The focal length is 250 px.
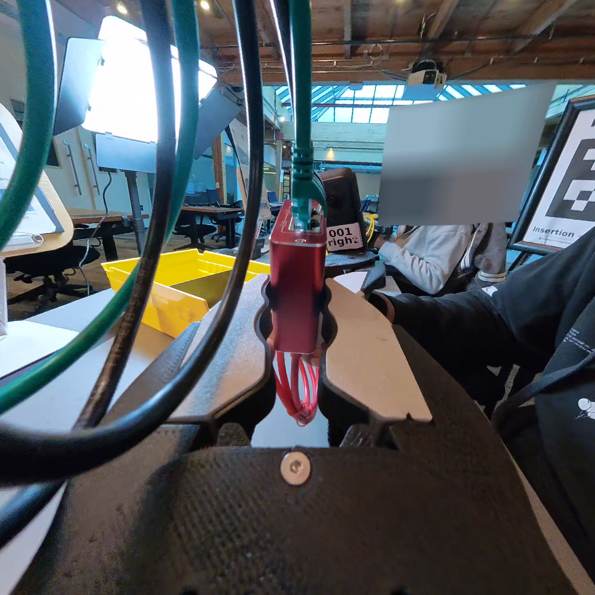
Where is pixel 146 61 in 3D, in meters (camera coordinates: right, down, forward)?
(-0.279, -0.435, 0.461)

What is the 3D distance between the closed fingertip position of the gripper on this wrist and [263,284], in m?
0.031

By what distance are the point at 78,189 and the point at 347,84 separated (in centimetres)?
501.5

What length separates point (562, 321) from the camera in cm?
29.1

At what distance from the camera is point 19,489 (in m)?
0.208

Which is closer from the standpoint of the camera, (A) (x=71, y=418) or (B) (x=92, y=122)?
(A) (x=71, y=418)

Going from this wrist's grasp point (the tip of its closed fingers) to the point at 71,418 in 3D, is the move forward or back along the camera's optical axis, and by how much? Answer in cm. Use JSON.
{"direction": "forward", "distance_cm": 12.7}

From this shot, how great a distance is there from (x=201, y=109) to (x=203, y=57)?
5526 millimetres

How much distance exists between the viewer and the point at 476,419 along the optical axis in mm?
63

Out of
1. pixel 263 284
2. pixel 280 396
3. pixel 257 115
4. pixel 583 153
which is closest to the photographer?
pixel 257 115

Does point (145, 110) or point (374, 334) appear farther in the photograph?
point (145, 110)

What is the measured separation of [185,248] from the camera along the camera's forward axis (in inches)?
148.24

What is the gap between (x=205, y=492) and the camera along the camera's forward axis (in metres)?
0.046

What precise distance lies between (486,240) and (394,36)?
4915 millimetres

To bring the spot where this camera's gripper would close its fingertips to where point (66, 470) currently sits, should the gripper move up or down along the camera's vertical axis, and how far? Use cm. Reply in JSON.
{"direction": "down", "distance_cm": 3.7}

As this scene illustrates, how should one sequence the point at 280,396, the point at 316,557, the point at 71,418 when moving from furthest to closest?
the point at 71,418
the point at 280,396
the point at 316,557

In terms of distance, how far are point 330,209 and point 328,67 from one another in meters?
5.536

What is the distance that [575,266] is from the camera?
0.288m

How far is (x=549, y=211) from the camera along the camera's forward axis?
1.841 ft

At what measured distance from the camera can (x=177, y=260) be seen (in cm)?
58.8

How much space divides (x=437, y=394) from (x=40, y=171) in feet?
0.459

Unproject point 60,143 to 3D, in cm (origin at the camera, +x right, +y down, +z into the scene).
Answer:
(-379.2, -245.9, 399.0)

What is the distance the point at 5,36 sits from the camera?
10.810 feet

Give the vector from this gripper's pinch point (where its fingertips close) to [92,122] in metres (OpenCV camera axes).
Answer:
(-0.460, -0.384, 0.417)

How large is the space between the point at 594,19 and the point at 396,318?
5764 mm

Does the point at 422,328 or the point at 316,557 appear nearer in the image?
the point at 316,557

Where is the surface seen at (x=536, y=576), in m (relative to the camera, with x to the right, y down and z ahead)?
(0.039, 0.045, 0.041)
